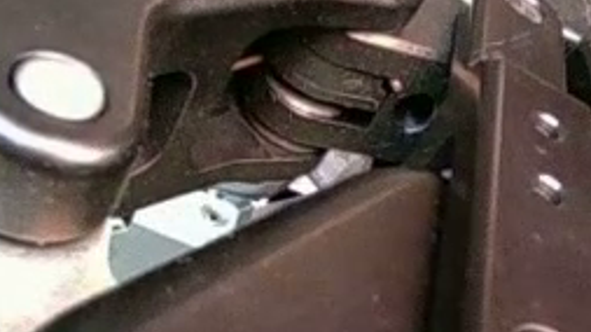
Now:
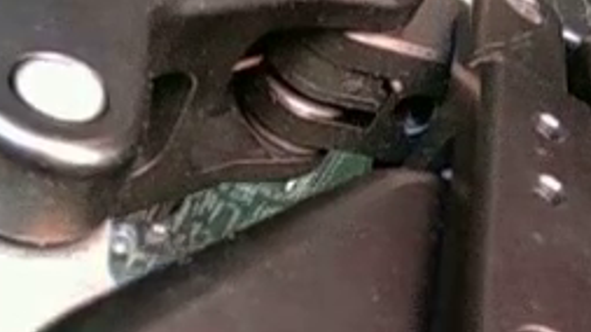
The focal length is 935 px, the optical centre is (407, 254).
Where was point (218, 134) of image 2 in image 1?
on the gripper
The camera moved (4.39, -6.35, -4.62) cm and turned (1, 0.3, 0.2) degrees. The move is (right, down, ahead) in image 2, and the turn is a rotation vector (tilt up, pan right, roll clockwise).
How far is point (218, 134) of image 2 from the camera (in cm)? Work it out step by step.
Match in image 1: it moves with the camera, so can't triangulate
Depth by eye ≈ 10.3 cm
